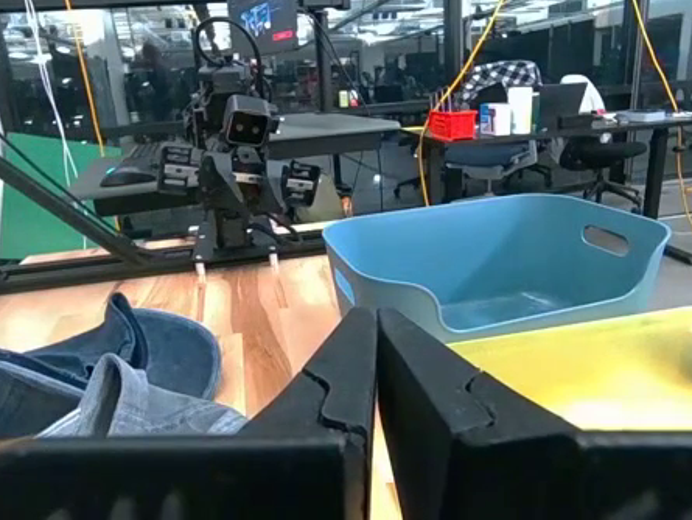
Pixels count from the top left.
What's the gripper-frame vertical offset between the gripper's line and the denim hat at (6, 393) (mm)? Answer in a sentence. The gripper-frame vertical offset from the gripper line to the denim hat at (6, 393) comes out to 188 millimetres down.
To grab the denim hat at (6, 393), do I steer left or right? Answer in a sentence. Relative to the end effector, the denim hat at (6, 393) falls on the left.
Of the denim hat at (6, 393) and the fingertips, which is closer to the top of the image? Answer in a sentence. The fingertips are closer to the top edge than the denim hat at (6, 393).
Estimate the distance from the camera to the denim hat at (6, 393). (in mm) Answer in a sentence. Measured from the camera, the denim hat at (6, 393) is 383 millimetres away.
